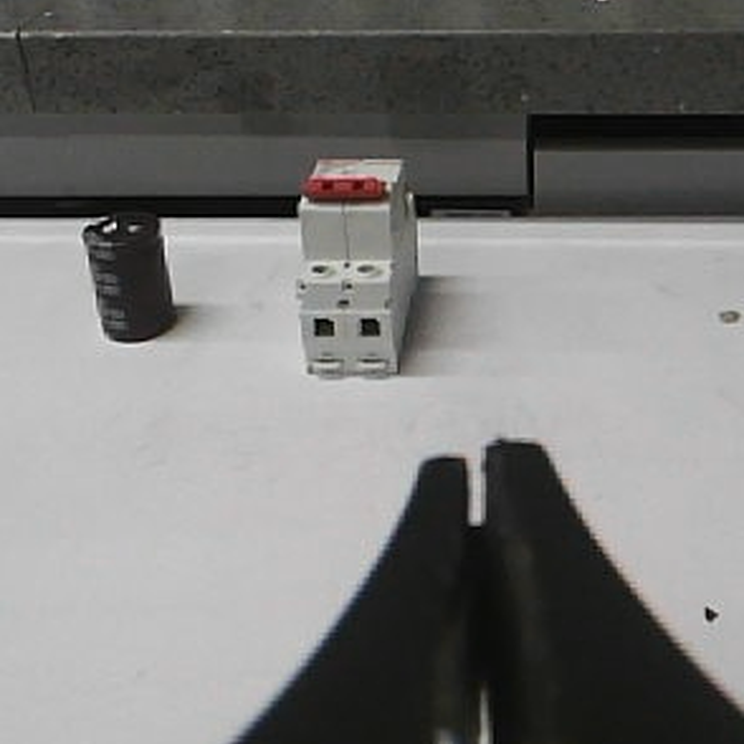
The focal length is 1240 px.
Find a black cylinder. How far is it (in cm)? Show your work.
Location: (122, 241)
Endpoints: (118, 216), (143, 340)
Apparent size = √((143 − 118)² + (340 − 216)²) = 126 px
True size ≈ 5.2 cm
Depth = focal length × true size / apparent size = 1240 × 5.2 / 126 = 51.2 cm
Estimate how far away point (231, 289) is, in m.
0.545
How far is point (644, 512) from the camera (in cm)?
40.4
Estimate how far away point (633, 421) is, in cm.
44.9
